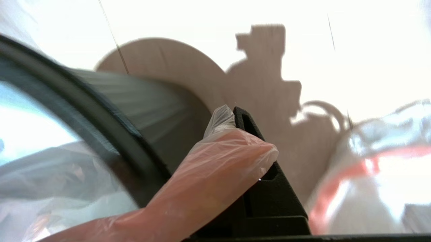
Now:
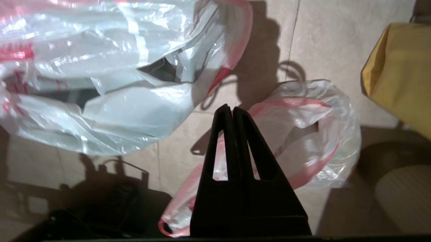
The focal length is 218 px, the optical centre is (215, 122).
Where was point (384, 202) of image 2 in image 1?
out of view
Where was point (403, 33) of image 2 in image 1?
out of view
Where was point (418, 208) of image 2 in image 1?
out of view
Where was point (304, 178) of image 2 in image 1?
out of view
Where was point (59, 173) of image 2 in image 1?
out of view
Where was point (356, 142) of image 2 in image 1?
out of view
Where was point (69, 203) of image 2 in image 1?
out of view
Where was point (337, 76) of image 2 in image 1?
out of view
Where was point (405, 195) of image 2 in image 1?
out of view
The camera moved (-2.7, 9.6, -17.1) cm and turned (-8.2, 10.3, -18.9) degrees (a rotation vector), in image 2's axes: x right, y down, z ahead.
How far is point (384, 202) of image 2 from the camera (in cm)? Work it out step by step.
Match in image 1: out of view, so can't triangulate
Depth by eye ≈ 44.6 cm
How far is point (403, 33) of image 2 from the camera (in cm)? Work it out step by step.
Match in image 1: out of view, so can't triangulate
Depth by eye ≈ 38.4 cm
